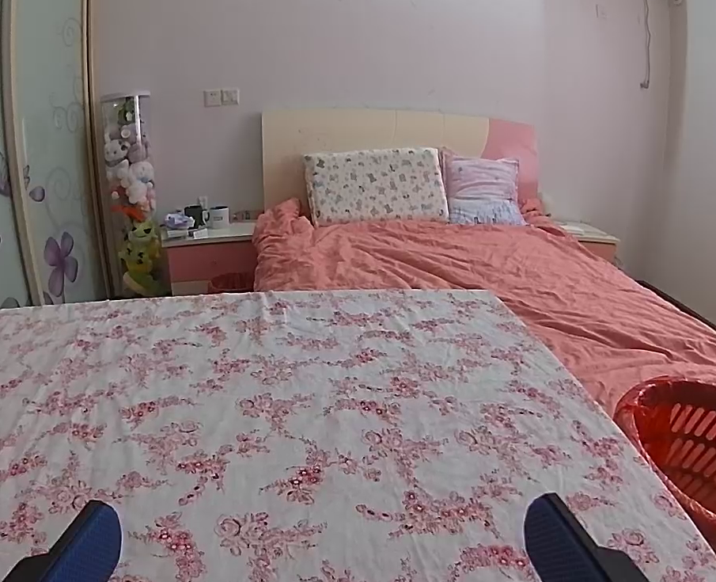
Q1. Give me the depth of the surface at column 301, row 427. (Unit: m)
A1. 0.397 metres

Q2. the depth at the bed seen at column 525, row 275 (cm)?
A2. 172.0 centimetres

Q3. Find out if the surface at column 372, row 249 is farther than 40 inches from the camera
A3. yep

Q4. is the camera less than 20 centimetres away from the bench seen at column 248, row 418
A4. nope

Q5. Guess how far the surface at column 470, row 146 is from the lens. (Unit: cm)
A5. 253.9 centimetres

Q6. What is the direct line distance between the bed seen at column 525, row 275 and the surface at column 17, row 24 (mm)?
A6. 2138 millimetres

